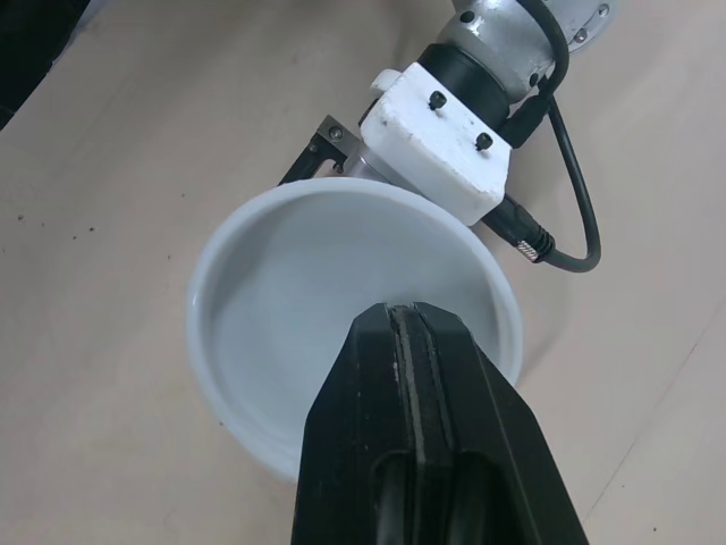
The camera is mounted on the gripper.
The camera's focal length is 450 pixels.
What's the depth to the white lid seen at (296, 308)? Looks like 4.0 inches.
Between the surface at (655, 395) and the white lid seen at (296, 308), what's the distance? Roughly 12.2 inches.
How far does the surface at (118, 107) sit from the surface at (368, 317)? Best guess: 8.1 inches.
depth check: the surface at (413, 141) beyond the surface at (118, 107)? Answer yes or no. no
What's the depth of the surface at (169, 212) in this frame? Maybe 9.0 inches.
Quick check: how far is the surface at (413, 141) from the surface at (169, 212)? I get 6.0 inches.
